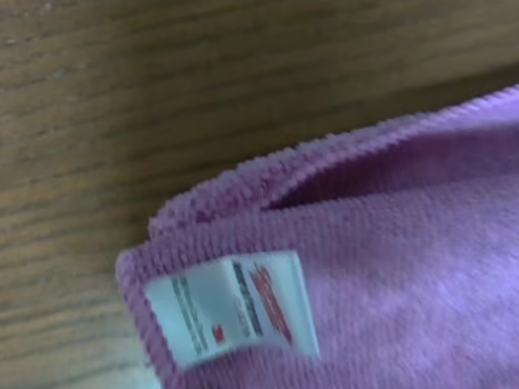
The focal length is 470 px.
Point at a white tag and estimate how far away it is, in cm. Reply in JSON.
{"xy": [230, 303], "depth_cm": 11.4}
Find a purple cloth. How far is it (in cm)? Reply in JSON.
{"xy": [482, 220], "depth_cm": 11.4}
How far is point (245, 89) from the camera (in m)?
0.123
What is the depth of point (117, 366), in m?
0.136
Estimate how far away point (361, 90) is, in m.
0.123
